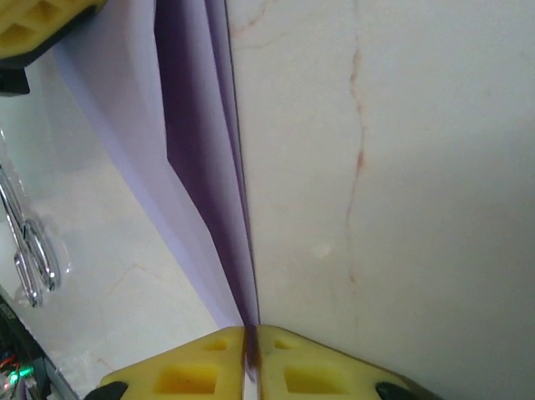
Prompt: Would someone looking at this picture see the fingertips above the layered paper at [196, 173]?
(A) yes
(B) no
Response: B

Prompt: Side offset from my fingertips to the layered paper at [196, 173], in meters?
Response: 0.015 meters to the left.

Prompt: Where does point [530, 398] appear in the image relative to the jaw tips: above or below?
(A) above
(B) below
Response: B

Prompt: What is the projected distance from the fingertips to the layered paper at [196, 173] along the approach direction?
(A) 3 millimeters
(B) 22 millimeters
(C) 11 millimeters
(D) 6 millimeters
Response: B

